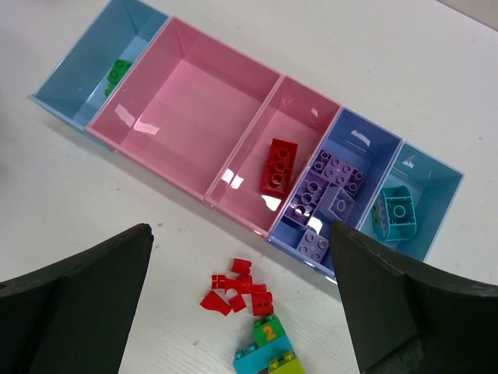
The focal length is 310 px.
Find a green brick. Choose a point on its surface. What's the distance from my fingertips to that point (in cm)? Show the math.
Where the fingertips would meet: at (239, 229), depth ≈ 14.9 cm
Green brick: at (268, 329), depth ≈ 32.6 cm
Ahead = object depth - fingertip depth = 32.6 - 14.9 = 17.7 cm
Right of the fingertips ≈ 2.5 cm
Down from the fingertips ≈ 13.0 cm
Straight-line distance = sqrt(ahead^2 + right^2 + down^2) = sqrt(17.7^2 + 2.5^2 + 13.0^2) = 22.1 cm
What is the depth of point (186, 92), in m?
0.409
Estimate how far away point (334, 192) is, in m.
0.350
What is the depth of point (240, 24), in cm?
43.6
